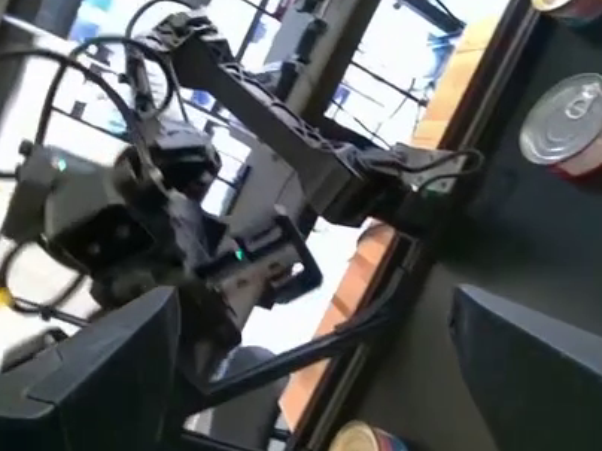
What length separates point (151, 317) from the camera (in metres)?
0.084

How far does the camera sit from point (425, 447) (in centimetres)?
47.3

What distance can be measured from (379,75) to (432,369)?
2.459m

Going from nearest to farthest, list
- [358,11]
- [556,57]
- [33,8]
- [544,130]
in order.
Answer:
[544,130] < [556,57] < [358,11] < [33,8]

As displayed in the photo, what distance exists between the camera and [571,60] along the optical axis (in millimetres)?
511

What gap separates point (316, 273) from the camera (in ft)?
0.938

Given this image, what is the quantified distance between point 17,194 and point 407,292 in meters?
0.445

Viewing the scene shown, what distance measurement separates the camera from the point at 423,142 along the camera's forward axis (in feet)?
2.232

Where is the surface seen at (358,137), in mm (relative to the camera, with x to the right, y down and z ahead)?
(102, -159, 878)

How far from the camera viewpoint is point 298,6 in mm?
1020

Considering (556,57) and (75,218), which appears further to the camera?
(556,57)

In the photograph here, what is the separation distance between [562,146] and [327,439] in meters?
0.432

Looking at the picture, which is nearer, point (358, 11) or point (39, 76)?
point (358, 11)

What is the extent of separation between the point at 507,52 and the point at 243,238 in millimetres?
468

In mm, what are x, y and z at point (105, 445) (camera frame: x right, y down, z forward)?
(-29, 32, 68)

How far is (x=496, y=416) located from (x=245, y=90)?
1.652ft

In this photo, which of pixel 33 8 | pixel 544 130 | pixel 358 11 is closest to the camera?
pixel 544 130

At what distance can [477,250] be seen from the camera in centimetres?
52.2

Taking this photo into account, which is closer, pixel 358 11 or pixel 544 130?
pixel 544 130

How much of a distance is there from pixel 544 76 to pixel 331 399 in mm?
457

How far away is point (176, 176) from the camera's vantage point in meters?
0.363

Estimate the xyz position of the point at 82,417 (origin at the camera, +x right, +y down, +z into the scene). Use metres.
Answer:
(-0.029, 0.025, 0.062)

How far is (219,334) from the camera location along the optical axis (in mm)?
265
